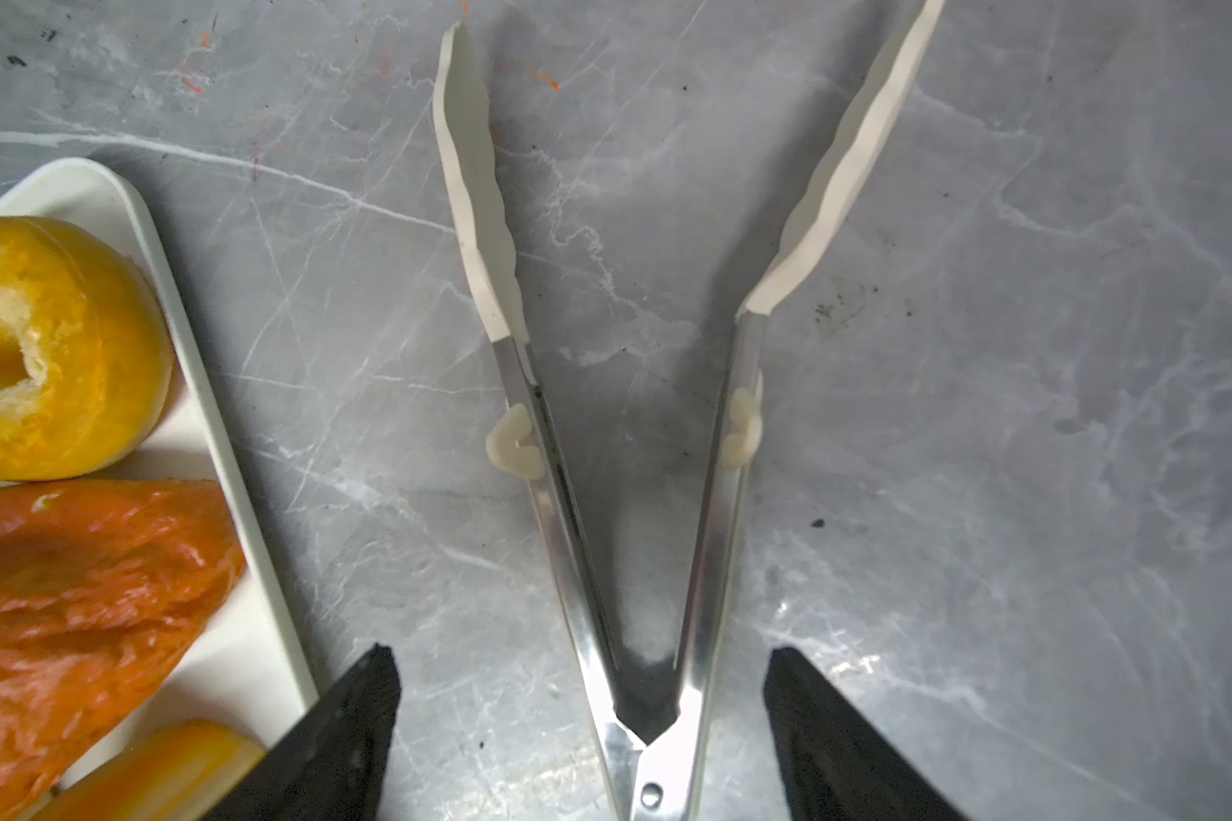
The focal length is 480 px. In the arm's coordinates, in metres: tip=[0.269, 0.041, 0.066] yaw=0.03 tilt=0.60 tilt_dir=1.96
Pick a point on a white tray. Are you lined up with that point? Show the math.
White tray: pixel (239, 682)
Where the gripper would land if lowered straight down: (615, 589)
Gap right in the image ≈ -0.133 m
Gap up in the image ≈ -0.036 m
Image right, in the arm's axes = (cos(yaw), sin(yaw)) = (cos(0.03), sin(0.03)) = (1.000, 0.030)
Image up, in the arm's axes = (-sin(yaw), cos(yaw)) = (-0.030, 1.000)
Move = gap right × image right + gap up × image up = -0.133 × (1.000, 0.030) + (-0.036) × (-0.030, 1.000) = (-0.132, -0.040) m
New position = tip + move = (0.269, 0.041) + (-0.132, -0.040) = (0.137, 0.001) m
Distance to move = √((-0.132)² + (-0.040)²) = 0.138 m
Lined up (within 0.02 m)? 0.138 ≥ 0.02, so no
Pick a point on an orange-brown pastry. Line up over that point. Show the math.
Orange-brown pastry: pixel (38, 596)
Where the gripper would land if lowered straight down: (615, 589)
Gap right in the image ≈ -0.153 m
Gap up in the image ≈ 0.003 m
Image right, in the arm's axes = (cos(yaw), sin(yaw)) = (cos(0.03), sin(0.03)) = (1.000, 0.030)
Image up, in the arm's axes = (-sin(yaw), cos(yaw)) = (-0.030, 1.000)
Move = gap right × image right + gap up × image up = -0.153 × (1.000, 0.030) + 0.003 × (-0.030, 1.000) = (-0.153, -0.002) m
New position = tip + move = (0.269, 0.041) + (-0.153, -0.002) = (0.116, 0.039) m
Distance to move = √((-0.153)² + (-0.002)²) = 0.153 m
Lined up already (within 0.02 m)? 0.153 ≥ 0.02, so no
